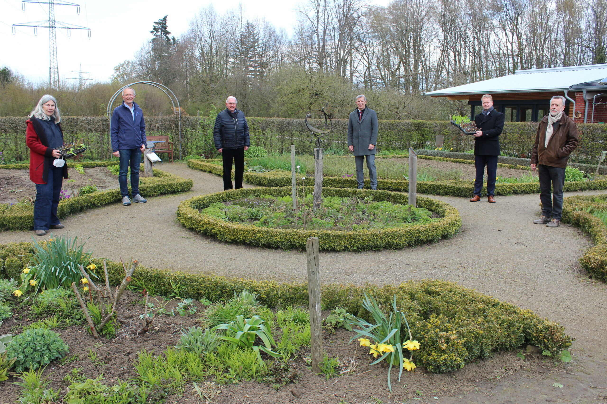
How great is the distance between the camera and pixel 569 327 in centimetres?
333

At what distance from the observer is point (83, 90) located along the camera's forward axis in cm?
1820

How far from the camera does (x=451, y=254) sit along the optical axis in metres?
5.16

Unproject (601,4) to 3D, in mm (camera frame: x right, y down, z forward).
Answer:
(18118, -12035, 26328)

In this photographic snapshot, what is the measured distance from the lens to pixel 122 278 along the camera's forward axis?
4.01m

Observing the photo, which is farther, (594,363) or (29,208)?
(29,208)

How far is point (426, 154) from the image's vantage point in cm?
1648

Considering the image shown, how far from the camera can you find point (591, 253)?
14.6 ft

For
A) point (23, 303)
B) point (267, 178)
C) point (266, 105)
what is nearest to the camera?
point (23, 303)

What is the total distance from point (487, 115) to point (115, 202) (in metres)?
6.90

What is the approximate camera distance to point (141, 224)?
6.47 metres

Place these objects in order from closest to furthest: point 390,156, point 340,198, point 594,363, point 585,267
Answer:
point 594,363 < point 585,267 < point 340,198 < point 390,156

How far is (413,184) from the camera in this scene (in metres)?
7.11

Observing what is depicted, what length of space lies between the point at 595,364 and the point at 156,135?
13.6 m

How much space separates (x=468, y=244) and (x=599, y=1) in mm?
29138

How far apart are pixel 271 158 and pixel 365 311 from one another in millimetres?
8654

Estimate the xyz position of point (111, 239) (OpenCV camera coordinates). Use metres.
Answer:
(-2.50, 0.49, 5.65)

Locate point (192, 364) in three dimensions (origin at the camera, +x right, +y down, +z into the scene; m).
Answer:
(-0.68, 0.99, 2.64)

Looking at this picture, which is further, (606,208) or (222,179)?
(222,179)

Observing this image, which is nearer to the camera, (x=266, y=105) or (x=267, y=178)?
(x=267, y=178)

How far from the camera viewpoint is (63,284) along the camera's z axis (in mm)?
3838

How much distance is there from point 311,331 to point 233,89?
27.3 metres

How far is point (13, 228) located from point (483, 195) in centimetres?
796
